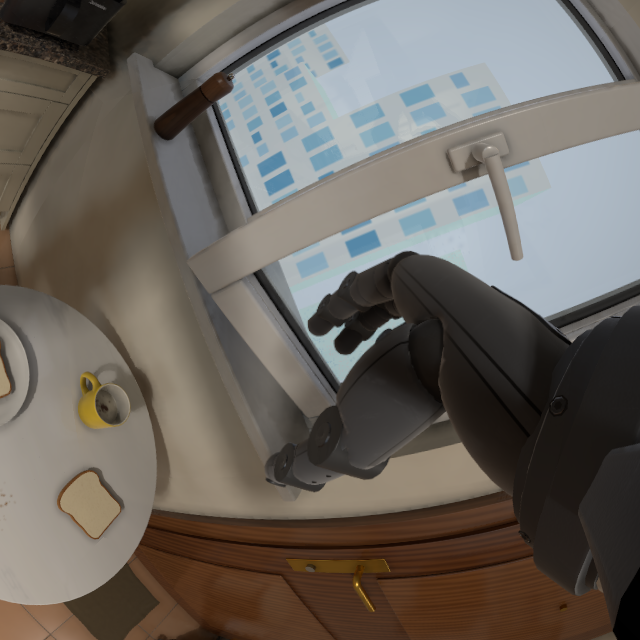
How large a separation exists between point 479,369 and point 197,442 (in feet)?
2.367

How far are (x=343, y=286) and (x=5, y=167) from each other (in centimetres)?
119.7

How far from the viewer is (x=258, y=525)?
625mm

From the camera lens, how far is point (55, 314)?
496mm

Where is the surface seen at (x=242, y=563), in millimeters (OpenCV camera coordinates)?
(-207, 649, 669)

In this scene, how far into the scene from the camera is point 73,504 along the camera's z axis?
38.9 cm

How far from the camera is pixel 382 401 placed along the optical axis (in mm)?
87

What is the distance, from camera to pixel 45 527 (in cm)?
32.5

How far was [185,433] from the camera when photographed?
0.664m

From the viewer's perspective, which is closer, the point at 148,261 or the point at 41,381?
the point at 41,381

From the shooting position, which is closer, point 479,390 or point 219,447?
point 479,390

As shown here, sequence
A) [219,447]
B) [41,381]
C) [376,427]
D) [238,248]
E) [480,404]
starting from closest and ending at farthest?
1. [480,404]
2. [376,427]
3. [238,248]
4. [41,381]
5. [219,447]

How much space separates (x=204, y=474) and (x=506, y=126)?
860 millimetres

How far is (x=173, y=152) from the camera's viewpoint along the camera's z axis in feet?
1.695

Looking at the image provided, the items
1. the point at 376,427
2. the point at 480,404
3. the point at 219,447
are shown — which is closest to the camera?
the point at 480,404

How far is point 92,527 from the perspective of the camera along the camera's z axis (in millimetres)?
399

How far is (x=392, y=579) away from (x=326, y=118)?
22.749m

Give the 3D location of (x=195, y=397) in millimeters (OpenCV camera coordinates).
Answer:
(-260, 162, 625)

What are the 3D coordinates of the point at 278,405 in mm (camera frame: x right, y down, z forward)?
(-78, 161, 587)

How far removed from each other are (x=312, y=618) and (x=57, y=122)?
1.625m

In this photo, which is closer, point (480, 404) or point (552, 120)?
point (480, 404)

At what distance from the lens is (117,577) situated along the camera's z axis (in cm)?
82.7

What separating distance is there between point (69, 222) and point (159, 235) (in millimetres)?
415
